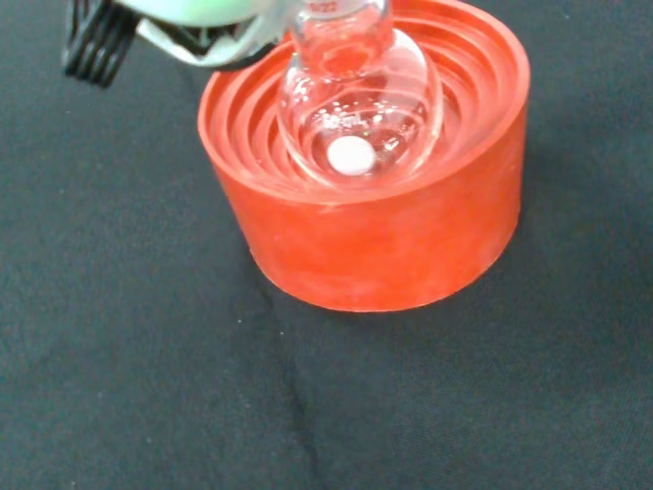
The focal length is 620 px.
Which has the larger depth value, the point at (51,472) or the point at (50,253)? The point at (50,253).
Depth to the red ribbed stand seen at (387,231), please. 15.9cm.
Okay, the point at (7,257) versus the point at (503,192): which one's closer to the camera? The point at (503,192).
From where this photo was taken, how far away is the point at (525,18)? 27.4cm.
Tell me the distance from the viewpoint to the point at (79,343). 19.9cm.
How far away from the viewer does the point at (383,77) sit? 16.9cm.
